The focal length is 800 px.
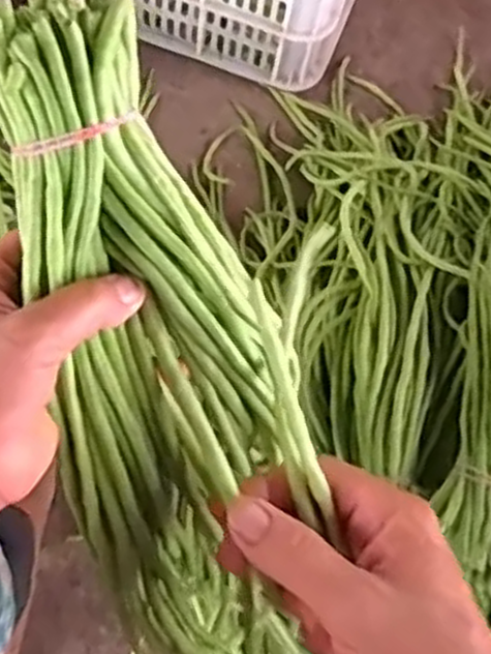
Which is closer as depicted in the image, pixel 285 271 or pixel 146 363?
pixel 146 363

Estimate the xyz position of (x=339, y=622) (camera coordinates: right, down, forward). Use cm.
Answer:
(3.3, 10.2, 31.5)

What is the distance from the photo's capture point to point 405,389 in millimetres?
666

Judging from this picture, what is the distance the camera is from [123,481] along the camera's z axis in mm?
368

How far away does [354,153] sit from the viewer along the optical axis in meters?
0.832

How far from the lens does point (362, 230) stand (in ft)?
2.585

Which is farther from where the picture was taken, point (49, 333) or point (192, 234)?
point (192, 234)

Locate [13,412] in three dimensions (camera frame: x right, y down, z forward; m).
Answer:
(-0.088, 0.031, 0.311)

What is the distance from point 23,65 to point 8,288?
9.4cm

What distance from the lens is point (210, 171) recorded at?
35.25 inches

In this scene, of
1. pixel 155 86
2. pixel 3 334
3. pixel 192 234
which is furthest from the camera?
pixel 155 86

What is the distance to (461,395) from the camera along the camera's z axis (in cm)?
66.6

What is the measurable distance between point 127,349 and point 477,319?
0.402 meters

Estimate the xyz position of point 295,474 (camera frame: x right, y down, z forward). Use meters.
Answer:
(0.019, 0.057, 0.347)

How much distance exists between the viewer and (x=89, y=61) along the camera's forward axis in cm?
30.8

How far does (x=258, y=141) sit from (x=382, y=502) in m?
0.645

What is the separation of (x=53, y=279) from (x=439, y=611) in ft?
0.614

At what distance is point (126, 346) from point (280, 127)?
2.058 feet

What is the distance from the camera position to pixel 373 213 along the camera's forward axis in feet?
2.567

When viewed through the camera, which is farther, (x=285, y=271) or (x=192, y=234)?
(x=285, y=271)

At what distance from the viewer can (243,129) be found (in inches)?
36.36

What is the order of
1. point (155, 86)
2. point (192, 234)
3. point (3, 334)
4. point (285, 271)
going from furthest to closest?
1. point (155, 86)
2. point (285, 271)
3. point (192, 234)
4. point (3, 334)

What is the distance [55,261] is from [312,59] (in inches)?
25.83
